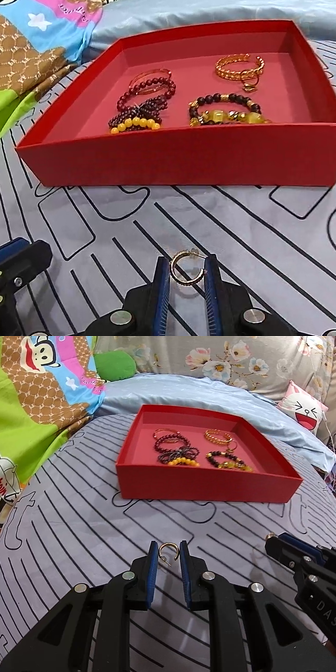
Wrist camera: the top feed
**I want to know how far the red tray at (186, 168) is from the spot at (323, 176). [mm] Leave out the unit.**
87

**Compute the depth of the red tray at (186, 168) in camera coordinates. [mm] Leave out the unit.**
172

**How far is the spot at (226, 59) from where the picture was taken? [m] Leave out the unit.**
0.311

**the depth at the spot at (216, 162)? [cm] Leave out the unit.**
16.3

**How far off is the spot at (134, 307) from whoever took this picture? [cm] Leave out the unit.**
8.1

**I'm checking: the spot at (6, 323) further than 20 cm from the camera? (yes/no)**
No

